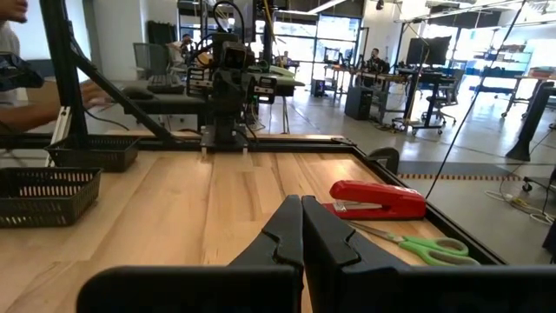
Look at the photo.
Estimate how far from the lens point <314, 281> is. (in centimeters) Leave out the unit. 8.2
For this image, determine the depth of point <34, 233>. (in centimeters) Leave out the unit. 39.4
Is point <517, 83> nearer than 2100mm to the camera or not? No.
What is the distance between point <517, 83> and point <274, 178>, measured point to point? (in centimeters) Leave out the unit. 509.6
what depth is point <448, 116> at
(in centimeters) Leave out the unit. 439.3
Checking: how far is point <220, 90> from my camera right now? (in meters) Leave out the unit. 0.570
